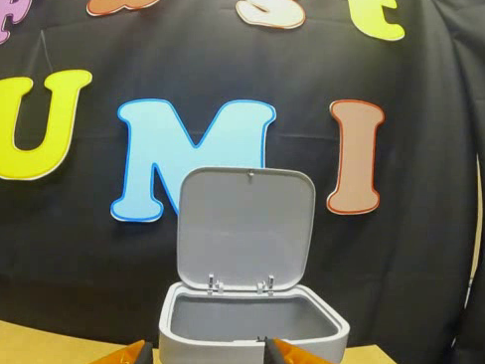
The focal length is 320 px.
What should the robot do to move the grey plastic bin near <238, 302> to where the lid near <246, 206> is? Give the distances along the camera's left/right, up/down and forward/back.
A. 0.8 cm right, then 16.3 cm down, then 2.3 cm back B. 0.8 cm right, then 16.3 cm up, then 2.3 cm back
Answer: B
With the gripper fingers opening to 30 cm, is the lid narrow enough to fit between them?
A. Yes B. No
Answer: A
